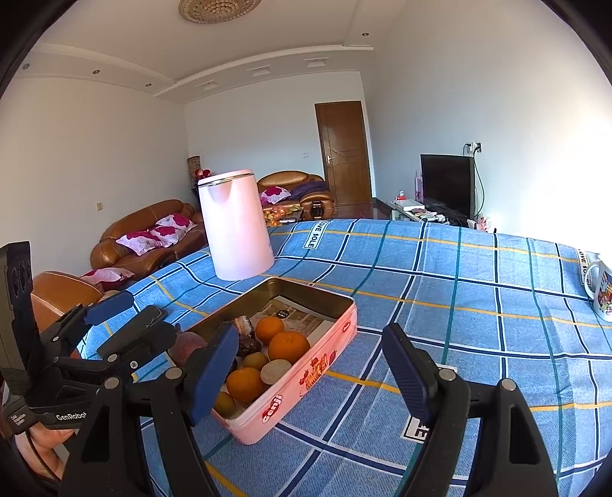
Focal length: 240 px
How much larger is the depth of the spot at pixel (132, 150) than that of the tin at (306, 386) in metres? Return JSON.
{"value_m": 2.23}

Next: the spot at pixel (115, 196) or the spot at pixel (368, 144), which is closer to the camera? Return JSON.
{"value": "spot at pixel (115, 196)"}

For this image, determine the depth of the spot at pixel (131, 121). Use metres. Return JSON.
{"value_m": 2.27}

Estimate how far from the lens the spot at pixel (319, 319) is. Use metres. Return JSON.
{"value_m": 0.32}

